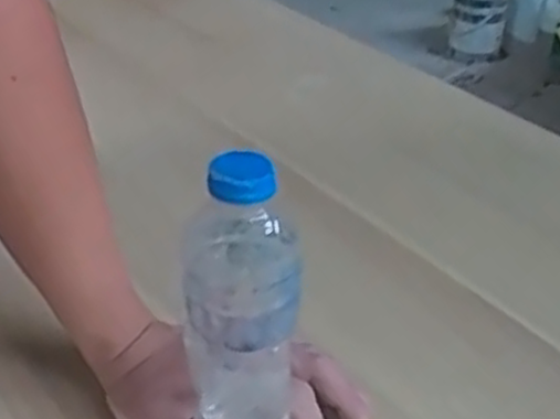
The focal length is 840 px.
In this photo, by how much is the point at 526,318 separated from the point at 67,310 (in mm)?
350

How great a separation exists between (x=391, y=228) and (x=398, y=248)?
0.086 feet

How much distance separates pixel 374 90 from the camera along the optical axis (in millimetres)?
904

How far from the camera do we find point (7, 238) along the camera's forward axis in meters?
0.505

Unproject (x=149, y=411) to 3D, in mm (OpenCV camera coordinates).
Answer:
(-77, 120, 499)

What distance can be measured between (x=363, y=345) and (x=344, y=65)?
42.3cm

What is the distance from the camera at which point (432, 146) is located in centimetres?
84.5

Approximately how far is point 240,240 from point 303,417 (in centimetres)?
12.1

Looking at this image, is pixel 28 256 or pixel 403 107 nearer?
pixel 28 256

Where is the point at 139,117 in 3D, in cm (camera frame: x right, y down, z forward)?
(-13.0, -8.6, 79.9)

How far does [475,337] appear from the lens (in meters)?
0.635

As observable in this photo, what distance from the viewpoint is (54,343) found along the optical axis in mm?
614

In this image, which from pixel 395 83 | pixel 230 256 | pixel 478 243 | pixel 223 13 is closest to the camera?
pixel 230 256

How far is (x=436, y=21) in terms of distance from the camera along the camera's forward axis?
2.718m

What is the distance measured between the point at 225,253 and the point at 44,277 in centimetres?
12.2

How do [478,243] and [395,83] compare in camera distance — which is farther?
[395,83]

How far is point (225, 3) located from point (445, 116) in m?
0.371

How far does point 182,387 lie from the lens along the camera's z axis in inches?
19.75

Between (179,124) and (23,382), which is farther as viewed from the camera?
(179,124)

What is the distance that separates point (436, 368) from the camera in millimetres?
599

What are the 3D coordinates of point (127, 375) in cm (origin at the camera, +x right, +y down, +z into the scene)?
(-9.3, 10.2, 51.9)

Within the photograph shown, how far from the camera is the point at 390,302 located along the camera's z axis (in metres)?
0.659

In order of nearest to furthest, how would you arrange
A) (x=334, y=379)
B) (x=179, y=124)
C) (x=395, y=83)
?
(x=334, y=379)
(x=179, y=124)
(x=395, y=83)
